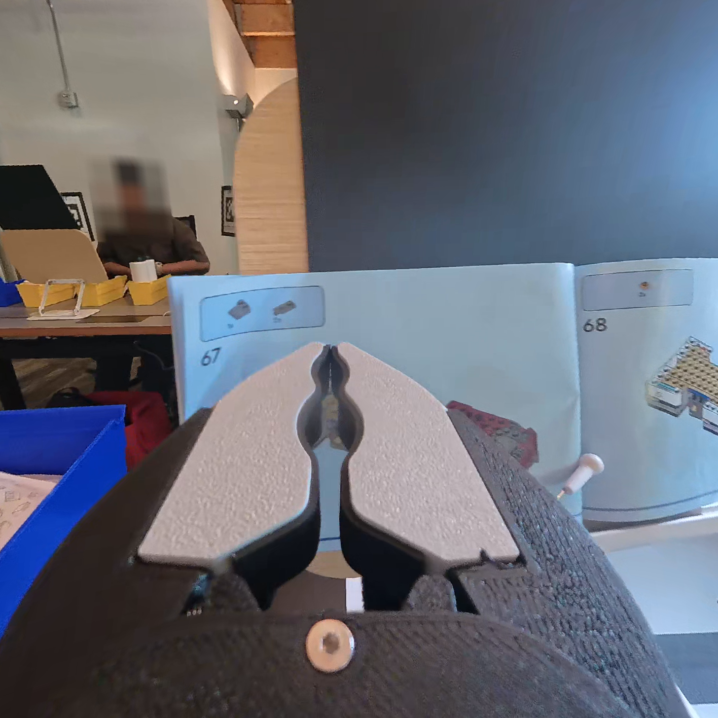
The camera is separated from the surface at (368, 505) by 7 cm.
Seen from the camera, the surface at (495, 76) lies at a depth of 19 cm.
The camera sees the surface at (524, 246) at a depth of 20 cm.
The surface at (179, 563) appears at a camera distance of 6 cm.
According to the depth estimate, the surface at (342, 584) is 35 cm from the camera.
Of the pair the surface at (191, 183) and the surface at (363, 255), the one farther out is the surface at (191, 183).
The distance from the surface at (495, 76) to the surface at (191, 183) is 452 cm.
